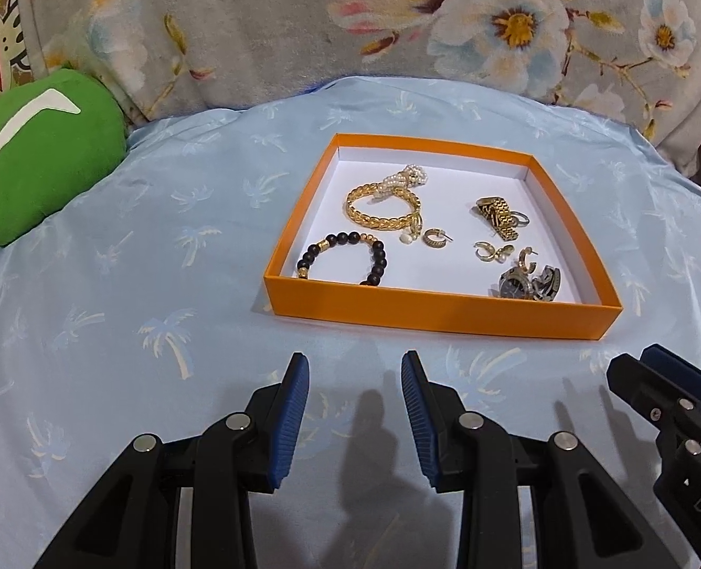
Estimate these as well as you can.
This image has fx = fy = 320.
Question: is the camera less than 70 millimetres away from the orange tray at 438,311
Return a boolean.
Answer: false

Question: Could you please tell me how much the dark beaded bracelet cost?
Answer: I'm sorry, but I can't tell its price from a photo.

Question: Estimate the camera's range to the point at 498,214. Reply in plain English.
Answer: Around 231 millimetres.

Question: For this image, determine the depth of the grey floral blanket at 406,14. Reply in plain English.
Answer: That's 309 millimetres.

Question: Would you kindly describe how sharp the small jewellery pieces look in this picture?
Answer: Their general shapes are visible, but the finer details look somewhat soft.

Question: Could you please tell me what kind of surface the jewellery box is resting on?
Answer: A light blue, palm-tree-patterned fabric.

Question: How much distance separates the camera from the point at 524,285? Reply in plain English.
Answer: Depth: 169 millimetres.

